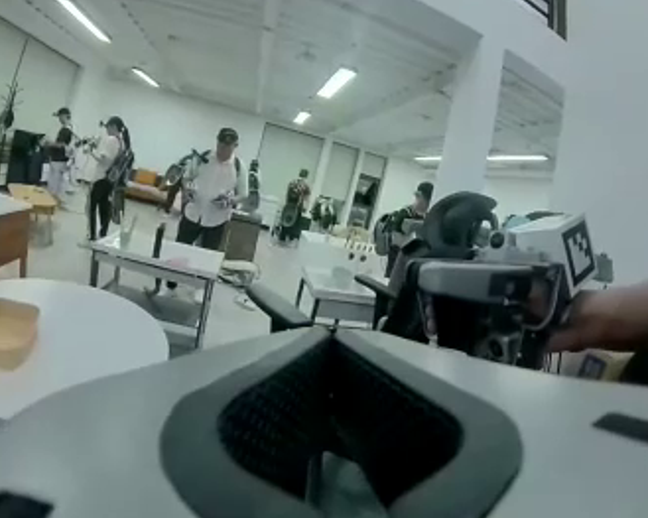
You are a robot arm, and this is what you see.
Q1. How far does the camera sit from the table seen at x=103, y=331?
A1. roughly 59.5 cm

Q2. How far away does the surface at x=361, y=186 sit from the point where this was shot?
A2. roughly 457.9 cm

Q3. Estimate how far from the lens the surface at x=375, y=201 is.
A3. roughly 462.8 cm

Q4. depth from camera for the surface at x=192, y=274
A4. roughly 152.4 cm

Q5. If I'm looking through this camera, how far away is the surface at x=83, y=337?
A5. roughly 55.1 cm

Q6. In the actual world, the table seen at x=103, y=331 is how far from the surface at x=284, y=4?
A6. roughly 273.1 cm

